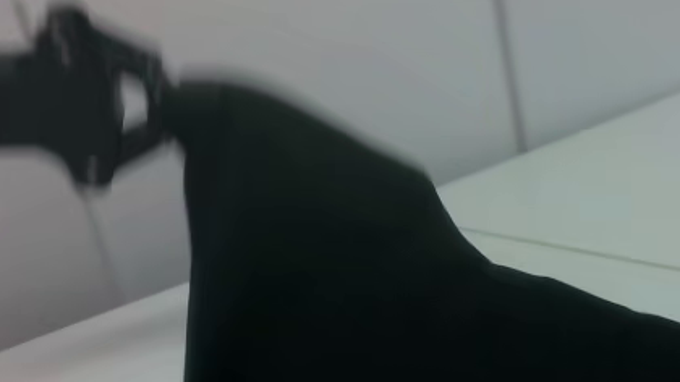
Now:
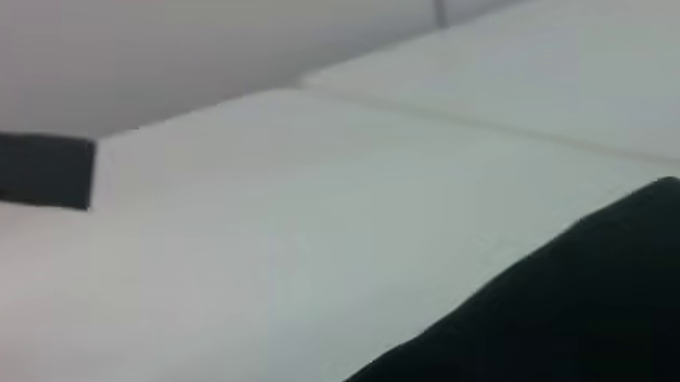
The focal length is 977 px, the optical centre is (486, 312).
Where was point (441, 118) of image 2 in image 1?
[525, 244]
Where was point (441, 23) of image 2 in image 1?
[521, 149]
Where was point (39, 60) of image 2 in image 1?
[160, 203]
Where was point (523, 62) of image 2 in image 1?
[601, 185]
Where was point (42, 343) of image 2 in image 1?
out of view
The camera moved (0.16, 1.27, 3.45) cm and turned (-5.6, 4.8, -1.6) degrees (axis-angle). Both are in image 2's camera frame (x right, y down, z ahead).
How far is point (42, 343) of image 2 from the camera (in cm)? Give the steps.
In image 1: out of view, so can't triangulate
Depth ≈ 43.6 cm
